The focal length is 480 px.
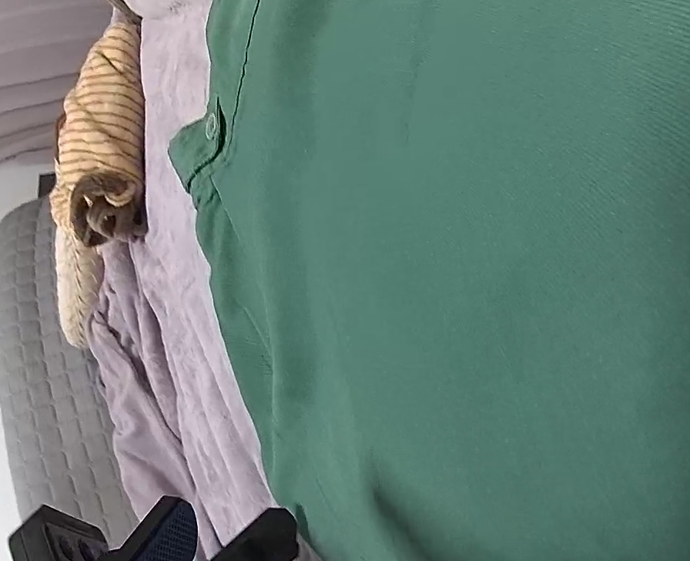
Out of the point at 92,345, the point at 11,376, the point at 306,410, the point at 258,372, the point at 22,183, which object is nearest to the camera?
the point at 306,410

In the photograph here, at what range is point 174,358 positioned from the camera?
0.649 metres

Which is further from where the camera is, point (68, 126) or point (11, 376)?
point (11, 376)

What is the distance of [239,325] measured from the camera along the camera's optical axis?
24.0 cm

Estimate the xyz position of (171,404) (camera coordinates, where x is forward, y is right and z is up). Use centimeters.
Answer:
(73.4, -29.2, -19.4)

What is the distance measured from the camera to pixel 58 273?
105.0 centimetres

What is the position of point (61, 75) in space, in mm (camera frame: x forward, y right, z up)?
(1621, -1202, 918)

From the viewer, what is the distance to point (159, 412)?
0.754 metres

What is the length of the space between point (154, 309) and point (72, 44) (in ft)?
4.859

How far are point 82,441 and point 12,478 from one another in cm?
29.0

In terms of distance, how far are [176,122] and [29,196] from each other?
194.7cm

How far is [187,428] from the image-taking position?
0.657 meters

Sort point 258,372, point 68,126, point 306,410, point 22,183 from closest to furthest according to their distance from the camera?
point 306,410, point 258,372, point 68,126, point 22,183

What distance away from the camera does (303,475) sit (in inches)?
7.44

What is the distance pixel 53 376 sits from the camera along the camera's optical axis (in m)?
1.214

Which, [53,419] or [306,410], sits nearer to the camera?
[306,410]

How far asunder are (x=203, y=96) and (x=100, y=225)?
0.518 meters

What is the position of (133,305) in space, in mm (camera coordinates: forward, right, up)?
(853, -408, -34)

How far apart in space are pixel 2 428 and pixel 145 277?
0.966 meters

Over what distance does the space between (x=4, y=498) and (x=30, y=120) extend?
158.8 cm

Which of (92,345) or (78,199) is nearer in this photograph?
(78,199)

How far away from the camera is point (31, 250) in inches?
56.26

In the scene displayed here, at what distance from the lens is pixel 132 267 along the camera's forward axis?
34.81 inches
